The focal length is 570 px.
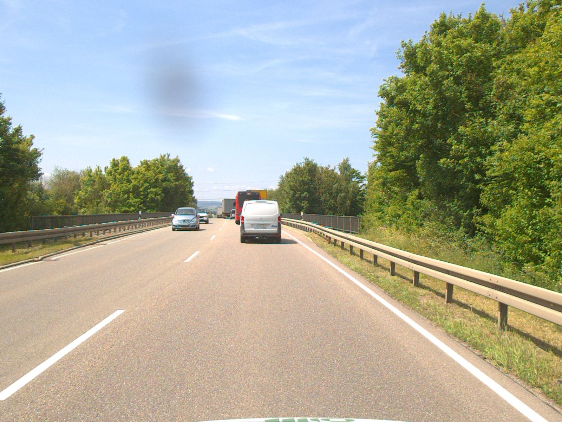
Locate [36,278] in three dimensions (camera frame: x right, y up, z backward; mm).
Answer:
(-5448, -1426, -12609)

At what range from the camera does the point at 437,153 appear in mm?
18857

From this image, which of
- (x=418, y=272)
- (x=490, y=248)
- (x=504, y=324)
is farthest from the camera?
(x=490, y=248)

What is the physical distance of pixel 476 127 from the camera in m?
15.7

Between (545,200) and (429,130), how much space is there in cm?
680

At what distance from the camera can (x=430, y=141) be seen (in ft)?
65.0

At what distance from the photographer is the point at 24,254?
17598 millimetres

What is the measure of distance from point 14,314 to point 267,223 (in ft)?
55.5

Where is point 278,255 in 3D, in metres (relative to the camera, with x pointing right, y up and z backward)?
(-0.08, -1.42, -18.99)

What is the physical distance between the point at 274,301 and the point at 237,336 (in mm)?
2614

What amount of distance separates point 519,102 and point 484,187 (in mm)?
2838

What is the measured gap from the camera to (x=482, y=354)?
20.0 feet

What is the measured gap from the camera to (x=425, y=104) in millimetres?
16685

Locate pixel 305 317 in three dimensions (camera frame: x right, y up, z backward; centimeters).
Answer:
(35, -145, -816)

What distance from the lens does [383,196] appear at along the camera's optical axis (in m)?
30.5

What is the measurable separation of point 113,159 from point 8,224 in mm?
50895

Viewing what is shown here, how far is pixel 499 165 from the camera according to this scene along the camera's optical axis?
544 inches

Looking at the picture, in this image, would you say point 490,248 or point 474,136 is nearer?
point 490,248

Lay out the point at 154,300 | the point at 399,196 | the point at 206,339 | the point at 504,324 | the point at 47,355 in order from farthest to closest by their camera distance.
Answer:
the point at 399,196, the point at 154,300, the point at 504,324, the point at 206,339, the point at 47,355

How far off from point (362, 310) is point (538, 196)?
6.26 meters

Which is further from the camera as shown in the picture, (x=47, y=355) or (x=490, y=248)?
(x=490, y=248)

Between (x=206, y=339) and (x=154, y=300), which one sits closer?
(x=206, y=339)

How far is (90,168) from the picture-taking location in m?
75.0
